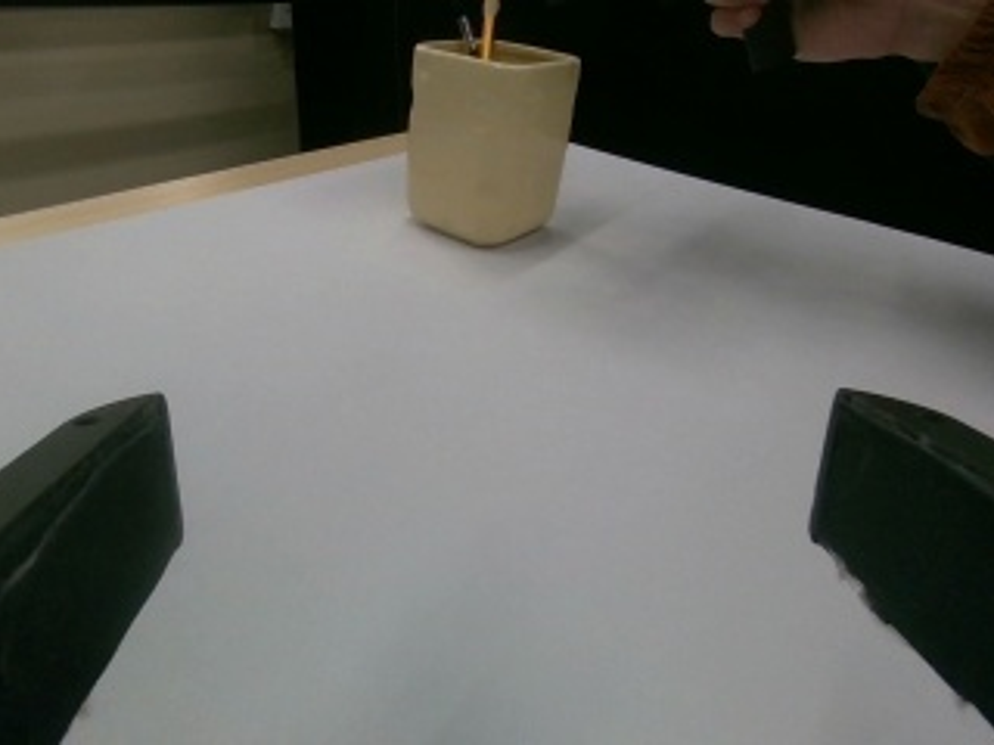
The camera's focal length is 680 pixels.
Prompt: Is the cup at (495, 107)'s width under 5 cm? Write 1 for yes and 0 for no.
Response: 0

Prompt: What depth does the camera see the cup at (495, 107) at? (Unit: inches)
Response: 14.8

